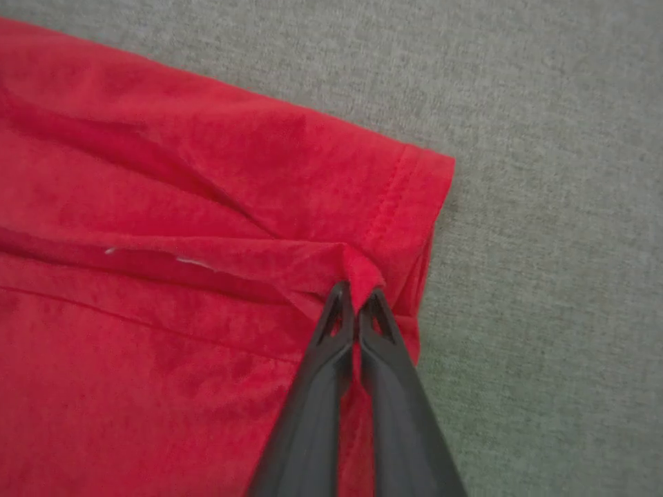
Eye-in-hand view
Question: What distance separates pixel (x=117, y=21) from pixel (x=331, y=210)?
1: 0.206 m
2: 0.103 m
Answer: 2

Question: Taking pixel (x=294, y=332) as the closer one, how much farther is pixel (x=630, y=88)?
1: 0.025 m
2: 0.054 m
Answer: 1

Question: Where along the depth axis is pixel (x=564, y=351), counting from the camera?
1: 0.239 m
2: 0.110 m
Answer: 2

Question: How far are pixel (x=294, y=332) and pixel (x=630, y=88) from each other?
1: 0.167 m
2: 0.360 m
Answer: 1

Question: 0.2 m — is pixel (x=331, y=210) closer than that to the camera?
1: No
2: Yes
Answer: 2

Question: How far is pixel (x=439, y=170) from me, looking through this camera?
1: 0.041 m
2: 0.109 m
3: 0.176 m
4: 0.067 m
Answer: 2

